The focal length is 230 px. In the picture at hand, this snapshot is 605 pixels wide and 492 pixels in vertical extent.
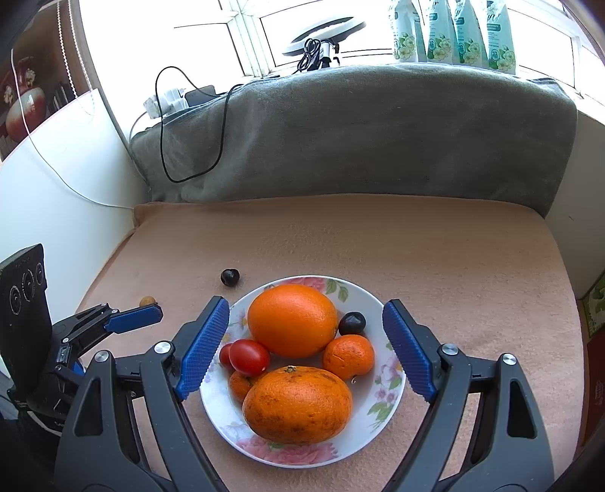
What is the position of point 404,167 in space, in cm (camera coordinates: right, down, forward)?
(13.0, -9.2, 27.2)

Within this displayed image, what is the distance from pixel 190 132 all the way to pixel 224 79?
2.253ft

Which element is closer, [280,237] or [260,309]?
[260,309]

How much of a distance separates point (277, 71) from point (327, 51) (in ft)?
2.69

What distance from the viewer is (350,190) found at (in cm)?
32.7

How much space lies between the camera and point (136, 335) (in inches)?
10.21

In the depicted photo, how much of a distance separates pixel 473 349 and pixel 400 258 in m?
0.13

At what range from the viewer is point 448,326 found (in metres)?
0.18

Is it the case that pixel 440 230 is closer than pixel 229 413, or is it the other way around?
pixel 229 413

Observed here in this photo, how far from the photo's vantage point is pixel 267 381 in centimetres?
12.8

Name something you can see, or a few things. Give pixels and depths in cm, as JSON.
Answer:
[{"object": "large mandarin", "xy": [298, 405], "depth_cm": 10.8}, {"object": "peach cloth", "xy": [435, 257], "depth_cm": 23.4}]

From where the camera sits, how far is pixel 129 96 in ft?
1.26

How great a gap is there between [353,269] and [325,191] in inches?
5.24

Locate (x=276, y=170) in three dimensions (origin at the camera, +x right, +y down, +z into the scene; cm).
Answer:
(-3.8, -9.8, 32.0)

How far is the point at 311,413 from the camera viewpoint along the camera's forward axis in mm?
105

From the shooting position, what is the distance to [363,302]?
0.660ft

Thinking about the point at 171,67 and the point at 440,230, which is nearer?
the point at 440,230

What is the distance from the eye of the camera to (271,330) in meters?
0.17
